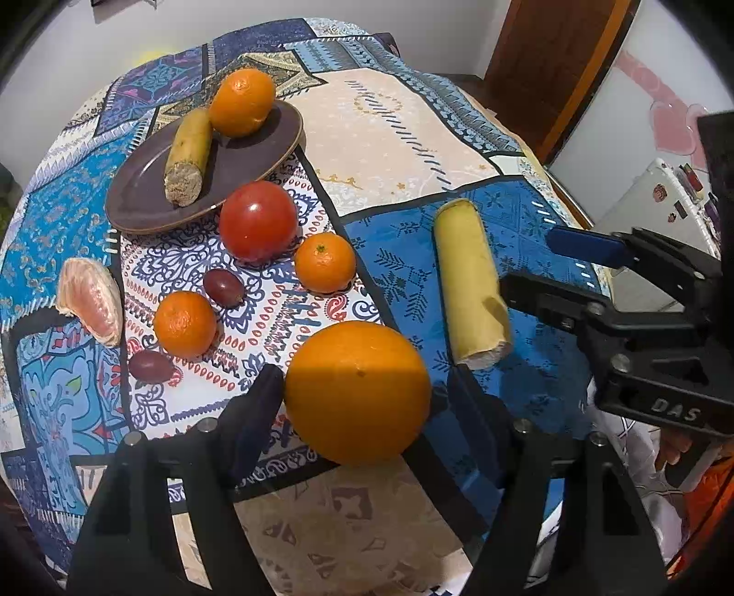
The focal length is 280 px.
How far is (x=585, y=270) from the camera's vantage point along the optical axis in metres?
0.200

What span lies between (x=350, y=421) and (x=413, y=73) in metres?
0.440

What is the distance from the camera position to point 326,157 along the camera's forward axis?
21.2cm

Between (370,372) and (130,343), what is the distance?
0.158 meters

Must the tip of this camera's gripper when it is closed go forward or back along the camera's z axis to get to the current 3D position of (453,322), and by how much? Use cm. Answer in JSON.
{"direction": "forward", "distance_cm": 2.0}

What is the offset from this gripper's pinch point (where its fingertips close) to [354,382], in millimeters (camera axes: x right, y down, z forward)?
(-5, -4, -32)

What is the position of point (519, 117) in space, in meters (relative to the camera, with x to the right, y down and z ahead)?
(1.040, -1.228, 1.446)

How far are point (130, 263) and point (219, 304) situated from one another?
9.1 centimetres

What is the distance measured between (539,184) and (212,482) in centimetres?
34.2

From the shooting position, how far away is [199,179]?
0.539ft

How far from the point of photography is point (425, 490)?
11.0cm

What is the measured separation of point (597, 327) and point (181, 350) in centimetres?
18.7

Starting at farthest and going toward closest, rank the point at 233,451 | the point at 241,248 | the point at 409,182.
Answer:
the point at 409,182 > the point at 241,248 > the point at 233,451

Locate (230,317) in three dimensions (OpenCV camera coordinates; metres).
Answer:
(-0.079, 0.012, 0.149)

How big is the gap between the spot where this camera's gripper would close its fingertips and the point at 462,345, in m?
0.051

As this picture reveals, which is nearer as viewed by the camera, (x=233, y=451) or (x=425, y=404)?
(x=233, y=451)

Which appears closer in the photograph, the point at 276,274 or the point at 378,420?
the point at 378,420

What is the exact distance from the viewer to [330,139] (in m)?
0.224

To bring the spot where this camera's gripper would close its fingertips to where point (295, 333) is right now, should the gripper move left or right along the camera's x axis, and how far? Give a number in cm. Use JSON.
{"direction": "left", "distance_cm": 3.9}

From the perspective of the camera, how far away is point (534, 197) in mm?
228

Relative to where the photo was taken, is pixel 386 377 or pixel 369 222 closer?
pixel 386 377

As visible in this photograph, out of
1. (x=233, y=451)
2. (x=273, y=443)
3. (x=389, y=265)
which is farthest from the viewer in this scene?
(x=389, y=265)

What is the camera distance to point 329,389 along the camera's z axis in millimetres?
98

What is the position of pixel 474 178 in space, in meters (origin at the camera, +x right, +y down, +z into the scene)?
(0.096, -0.106, 0.226)

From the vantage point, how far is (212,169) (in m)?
0.193

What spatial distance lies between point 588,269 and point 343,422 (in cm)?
24.7

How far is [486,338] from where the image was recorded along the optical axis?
0.134 metres
